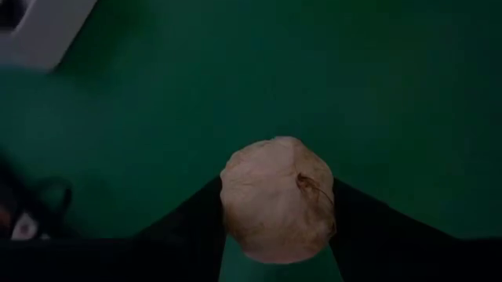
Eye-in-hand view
width (the tan garlic bulb near (276, 199)) (inches): 1.5
